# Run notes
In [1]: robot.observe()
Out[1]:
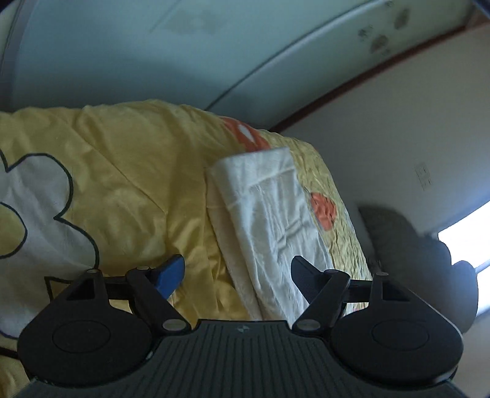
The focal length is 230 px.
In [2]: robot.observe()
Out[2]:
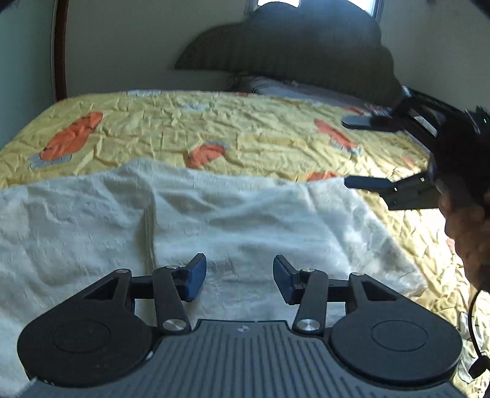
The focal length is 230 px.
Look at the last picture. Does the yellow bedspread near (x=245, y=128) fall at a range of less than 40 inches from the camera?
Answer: Yes
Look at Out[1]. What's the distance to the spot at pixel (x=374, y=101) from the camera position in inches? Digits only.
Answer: 50.0
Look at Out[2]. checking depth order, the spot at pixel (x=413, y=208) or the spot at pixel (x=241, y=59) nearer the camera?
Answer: spot at pixel (x=413, y=208)
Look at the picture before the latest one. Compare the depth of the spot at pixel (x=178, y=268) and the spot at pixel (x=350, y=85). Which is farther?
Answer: spot at pixel (x=350, y=85)
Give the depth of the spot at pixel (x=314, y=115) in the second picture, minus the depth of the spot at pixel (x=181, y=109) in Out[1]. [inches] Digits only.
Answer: 16.0
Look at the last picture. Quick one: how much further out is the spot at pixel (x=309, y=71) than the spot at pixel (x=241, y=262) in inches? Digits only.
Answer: 47.2
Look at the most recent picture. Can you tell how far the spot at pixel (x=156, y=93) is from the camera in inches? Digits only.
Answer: 22.5
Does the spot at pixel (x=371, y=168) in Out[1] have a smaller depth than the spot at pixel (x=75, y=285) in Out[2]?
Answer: No
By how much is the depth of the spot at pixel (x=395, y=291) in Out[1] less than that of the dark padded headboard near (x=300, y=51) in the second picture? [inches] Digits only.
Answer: 47.7
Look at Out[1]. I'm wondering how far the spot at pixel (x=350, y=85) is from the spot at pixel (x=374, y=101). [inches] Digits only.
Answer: 8.1
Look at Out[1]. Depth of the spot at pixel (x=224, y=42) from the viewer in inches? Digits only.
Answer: 20.4
